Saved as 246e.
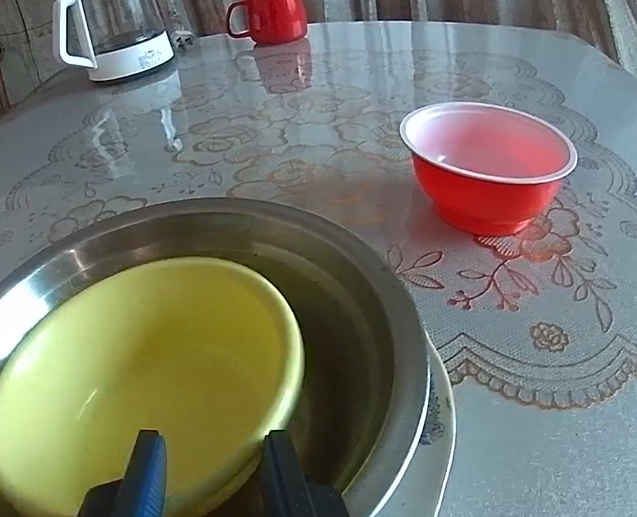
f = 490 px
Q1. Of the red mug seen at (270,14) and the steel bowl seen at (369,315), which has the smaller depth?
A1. steel bowl

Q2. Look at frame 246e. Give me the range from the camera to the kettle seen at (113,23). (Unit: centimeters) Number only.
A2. 59.7

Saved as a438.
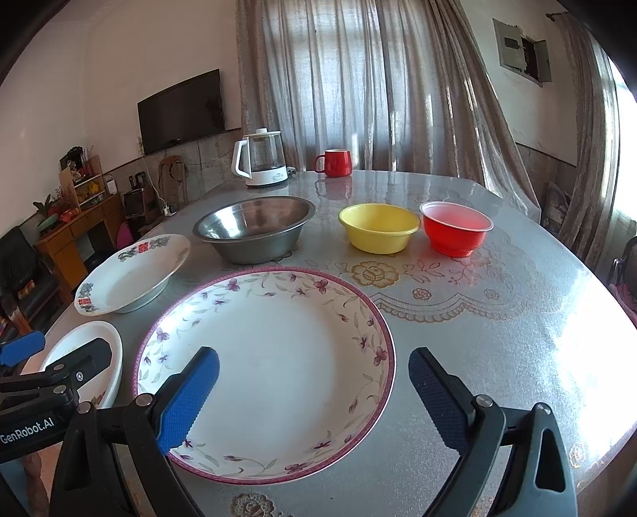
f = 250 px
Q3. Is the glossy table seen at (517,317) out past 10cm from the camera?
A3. yes

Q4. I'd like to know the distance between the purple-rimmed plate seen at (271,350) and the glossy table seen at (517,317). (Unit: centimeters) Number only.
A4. 25.9

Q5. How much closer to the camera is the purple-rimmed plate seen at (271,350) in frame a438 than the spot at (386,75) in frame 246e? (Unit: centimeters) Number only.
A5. 34.7

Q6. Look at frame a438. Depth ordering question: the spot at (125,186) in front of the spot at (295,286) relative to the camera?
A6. no

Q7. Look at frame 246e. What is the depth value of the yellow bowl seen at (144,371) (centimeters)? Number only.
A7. 17.8

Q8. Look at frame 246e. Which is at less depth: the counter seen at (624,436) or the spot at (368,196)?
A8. counter seen at (624,436)

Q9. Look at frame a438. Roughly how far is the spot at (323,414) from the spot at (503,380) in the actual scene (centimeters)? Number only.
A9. 15.2

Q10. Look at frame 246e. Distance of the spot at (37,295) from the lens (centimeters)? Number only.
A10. 18.0

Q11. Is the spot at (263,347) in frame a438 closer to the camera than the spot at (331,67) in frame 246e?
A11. yes

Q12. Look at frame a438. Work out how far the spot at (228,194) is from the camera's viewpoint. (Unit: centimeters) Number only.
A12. 65.4

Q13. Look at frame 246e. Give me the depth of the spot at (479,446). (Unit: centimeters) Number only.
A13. 18.8

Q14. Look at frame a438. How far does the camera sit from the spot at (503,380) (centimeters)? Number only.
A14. 14.4

